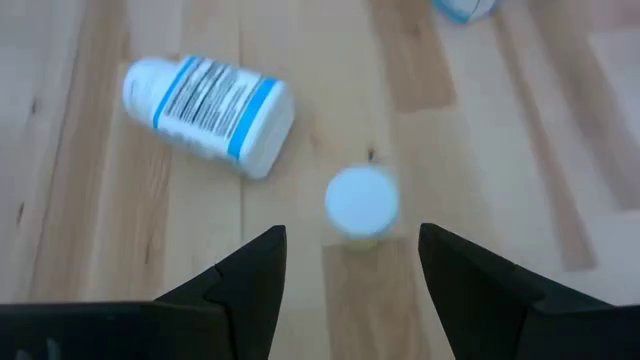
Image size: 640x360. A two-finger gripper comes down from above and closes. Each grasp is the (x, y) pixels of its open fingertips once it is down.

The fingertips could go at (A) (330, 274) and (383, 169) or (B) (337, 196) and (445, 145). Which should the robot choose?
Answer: A

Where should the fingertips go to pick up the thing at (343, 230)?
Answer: [[306, 218], [413, 222]]

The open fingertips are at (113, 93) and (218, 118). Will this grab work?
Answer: No

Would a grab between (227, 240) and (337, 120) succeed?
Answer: No

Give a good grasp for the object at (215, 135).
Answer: [[166, 178], [249, 68]]

